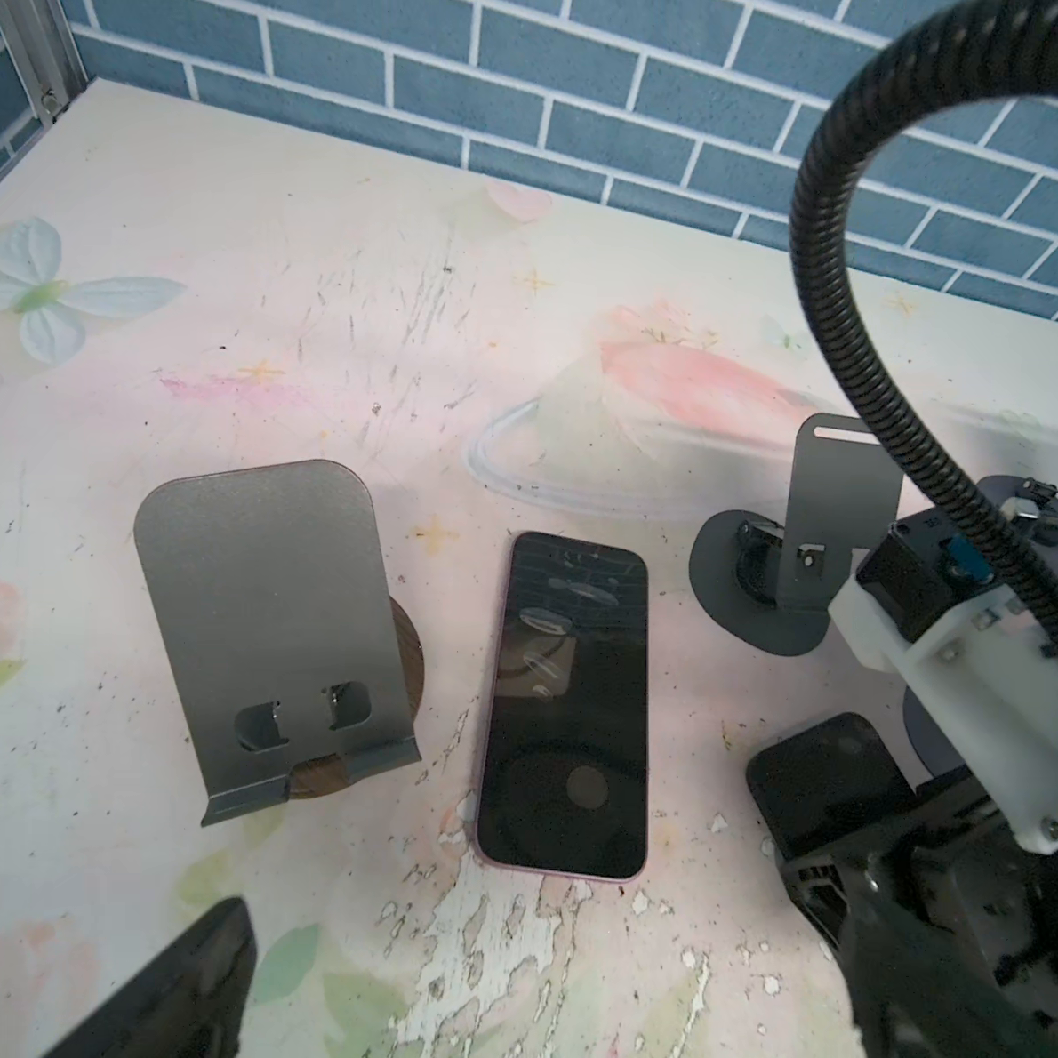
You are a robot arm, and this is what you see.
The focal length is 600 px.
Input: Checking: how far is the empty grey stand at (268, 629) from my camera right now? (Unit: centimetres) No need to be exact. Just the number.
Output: 19
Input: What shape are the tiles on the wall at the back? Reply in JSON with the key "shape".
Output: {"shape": "rectangular"}
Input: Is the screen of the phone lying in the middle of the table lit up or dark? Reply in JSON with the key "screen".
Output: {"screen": "dark"}
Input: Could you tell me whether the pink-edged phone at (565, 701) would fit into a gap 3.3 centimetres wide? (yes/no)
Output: no
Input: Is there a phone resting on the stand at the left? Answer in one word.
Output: No
